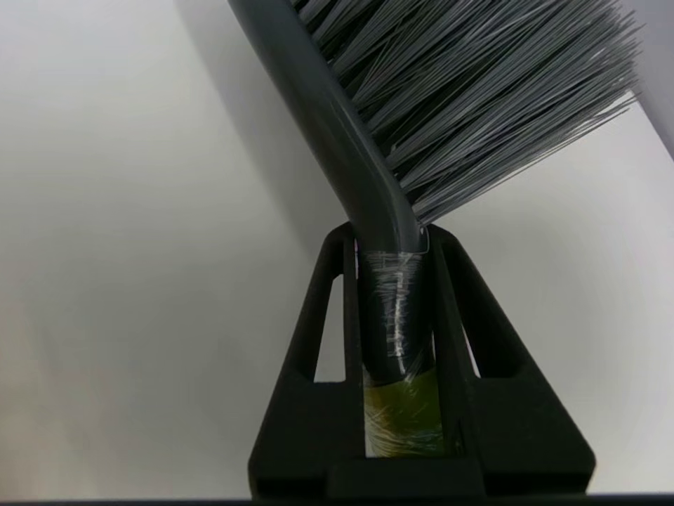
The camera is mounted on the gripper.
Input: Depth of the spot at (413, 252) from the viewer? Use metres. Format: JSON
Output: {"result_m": 0.109}
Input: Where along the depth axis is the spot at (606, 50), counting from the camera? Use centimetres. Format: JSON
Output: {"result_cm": 10.7}
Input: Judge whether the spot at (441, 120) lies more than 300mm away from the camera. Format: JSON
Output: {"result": false}
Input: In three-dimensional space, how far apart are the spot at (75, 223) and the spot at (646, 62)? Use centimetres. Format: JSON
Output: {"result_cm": 24.2}
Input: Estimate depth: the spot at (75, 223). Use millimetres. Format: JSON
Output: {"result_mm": 148}
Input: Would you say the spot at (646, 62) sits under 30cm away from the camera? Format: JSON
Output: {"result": true}
